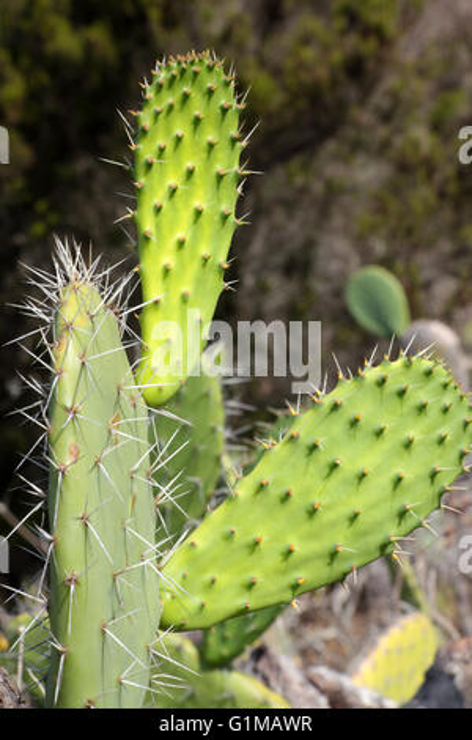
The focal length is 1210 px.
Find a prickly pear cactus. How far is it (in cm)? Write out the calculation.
Position in the image: (98, 510)
Edge pixels: (82, 265), (107, 706)
Size in the image = sqrt((107 - 82)^2 + (706 - 265)^2) = 442 px
Real size ≈ 32.0 cm
Distance = focal length * real size / size in the image = 1210 * 32.0 / 442 = 87.6 cm
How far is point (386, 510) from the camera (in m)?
0.943
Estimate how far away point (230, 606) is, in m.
0.937
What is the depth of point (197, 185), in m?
0.973
